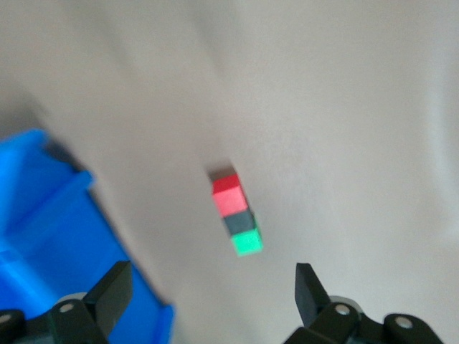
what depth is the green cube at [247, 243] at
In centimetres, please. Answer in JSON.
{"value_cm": 35.9}
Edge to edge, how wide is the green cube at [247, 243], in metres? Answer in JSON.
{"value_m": 0.036}
